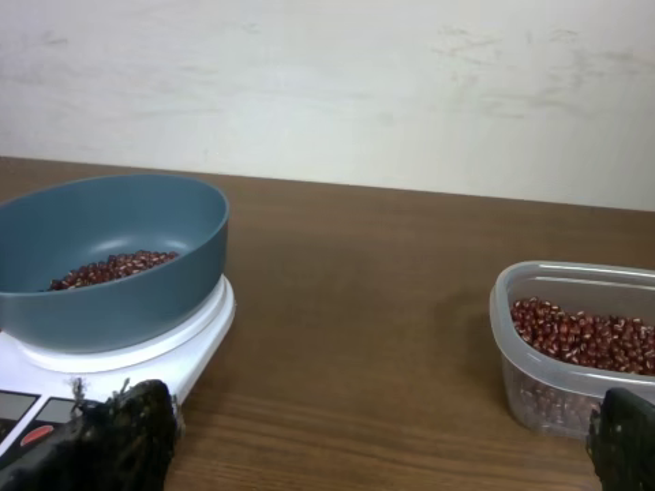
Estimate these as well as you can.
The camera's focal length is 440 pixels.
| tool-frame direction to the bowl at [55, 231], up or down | down |
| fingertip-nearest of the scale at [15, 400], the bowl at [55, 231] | scale |
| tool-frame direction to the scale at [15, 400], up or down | down |
